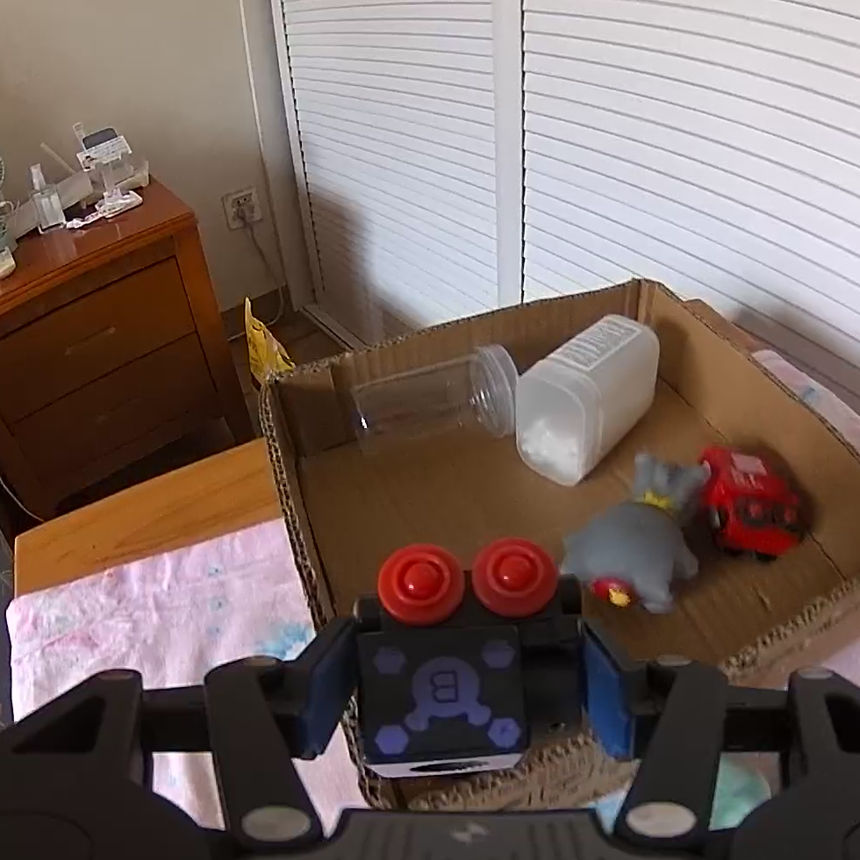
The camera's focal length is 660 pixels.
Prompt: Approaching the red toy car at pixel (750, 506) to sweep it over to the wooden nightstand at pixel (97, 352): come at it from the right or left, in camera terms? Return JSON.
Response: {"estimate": "right"}

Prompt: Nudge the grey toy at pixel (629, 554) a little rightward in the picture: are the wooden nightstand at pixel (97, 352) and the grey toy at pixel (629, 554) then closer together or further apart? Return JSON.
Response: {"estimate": "further apart"}

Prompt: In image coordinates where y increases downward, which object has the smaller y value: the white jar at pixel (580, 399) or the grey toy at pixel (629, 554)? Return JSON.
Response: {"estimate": "the white jar"}

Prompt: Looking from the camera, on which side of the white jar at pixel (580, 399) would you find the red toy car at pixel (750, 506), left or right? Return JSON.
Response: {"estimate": "right"}

